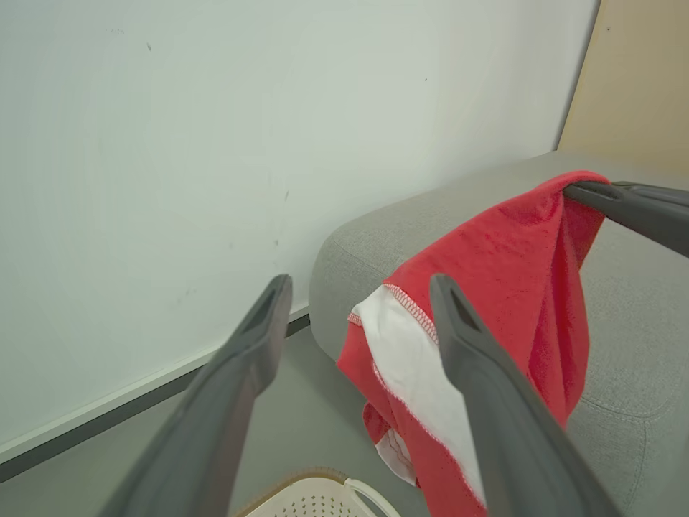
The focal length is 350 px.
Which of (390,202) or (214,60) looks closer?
(214,60)

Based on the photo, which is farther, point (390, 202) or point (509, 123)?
point (509, 123)

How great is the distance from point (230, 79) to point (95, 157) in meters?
0.220

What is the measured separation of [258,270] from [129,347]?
26.5 centimetres

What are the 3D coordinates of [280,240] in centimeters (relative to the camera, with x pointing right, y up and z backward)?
(-13.0, 3.7, -73.2)

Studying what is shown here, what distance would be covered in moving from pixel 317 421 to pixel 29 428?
476 mm

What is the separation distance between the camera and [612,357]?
1.186 feet

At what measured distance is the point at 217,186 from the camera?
603 millimetres

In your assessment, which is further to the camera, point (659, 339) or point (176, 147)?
point (176, 147)

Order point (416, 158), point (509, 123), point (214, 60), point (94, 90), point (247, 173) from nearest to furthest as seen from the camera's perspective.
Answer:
point (94, 90), point (214, 60), point (247, 173), point (416, 158), point (509, 123)

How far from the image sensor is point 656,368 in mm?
353

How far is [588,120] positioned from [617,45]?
9.11 inches

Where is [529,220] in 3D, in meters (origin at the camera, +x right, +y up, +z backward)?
(0.110, 0.022, -0.202)

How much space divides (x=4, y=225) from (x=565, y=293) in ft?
2.026

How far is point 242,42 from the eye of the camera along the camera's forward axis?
0.534 meters

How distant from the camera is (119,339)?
59.9cm

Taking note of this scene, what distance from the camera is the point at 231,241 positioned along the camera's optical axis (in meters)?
0.662

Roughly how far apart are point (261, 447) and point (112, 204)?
46.0cm

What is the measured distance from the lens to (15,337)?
0.497 metres

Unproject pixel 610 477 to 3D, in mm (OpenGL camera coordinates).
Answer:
(268, -220, -319)

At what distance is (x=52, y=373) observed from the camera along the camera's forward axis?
0.550m

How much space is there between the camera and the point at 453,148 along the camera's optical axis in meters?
0.973

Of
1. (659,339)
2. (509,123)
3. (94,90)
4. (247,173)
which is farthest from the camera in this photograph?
(509,123)
